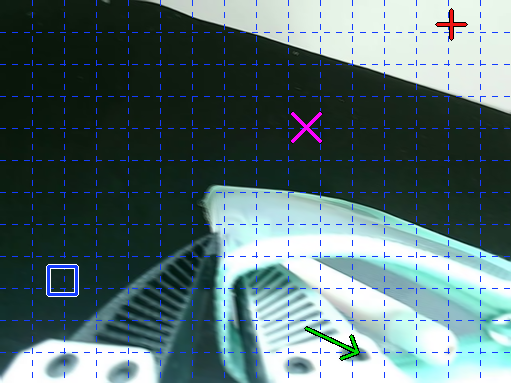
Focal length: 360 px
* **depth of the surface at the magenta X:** 311 mm.
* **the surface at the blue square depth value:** 255 mm.
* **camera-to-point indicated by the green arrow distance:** 75 mm.
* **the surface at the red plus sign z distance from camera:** 327 mm.
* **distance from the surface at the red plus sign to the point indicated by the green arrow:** 349 mm.
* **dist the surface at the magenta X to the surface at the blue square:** 222 mm.
